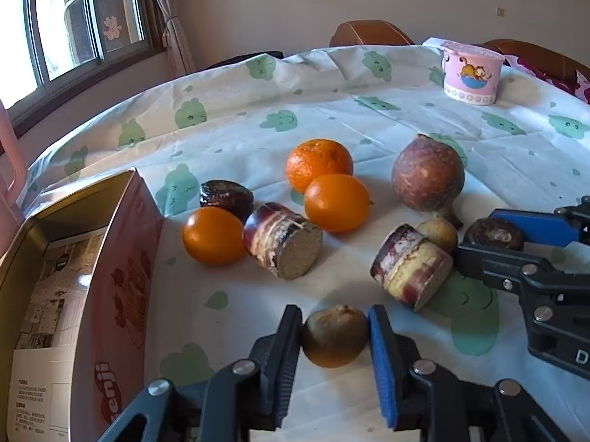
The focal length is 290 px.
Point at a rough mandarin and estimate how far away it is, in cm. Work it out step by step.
Location: (319, 163)
Edges: (286, 175), (348, 150)
Size in the image = sqrt((348 - 286)^2 + (175 - 150)^2) = 67 px
True size ≈ 4.5 cm
Depth = focal length * true size / size in the image = 290 * 4.5 / 67 = 19.5 cm
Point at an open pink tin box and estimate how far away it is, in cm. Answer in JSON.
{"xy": [118, 277], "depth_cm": 11.7}
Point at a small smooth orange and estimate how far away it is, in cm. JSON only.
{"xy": [214, 235], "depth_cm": 14.6}
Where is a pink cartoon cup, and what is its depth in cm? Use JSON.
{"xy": [472, 71], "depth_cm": 31.7}
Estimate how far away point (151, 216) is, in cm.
17.2
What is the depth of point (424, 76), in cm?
40.0
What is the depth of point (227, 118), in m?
0.32
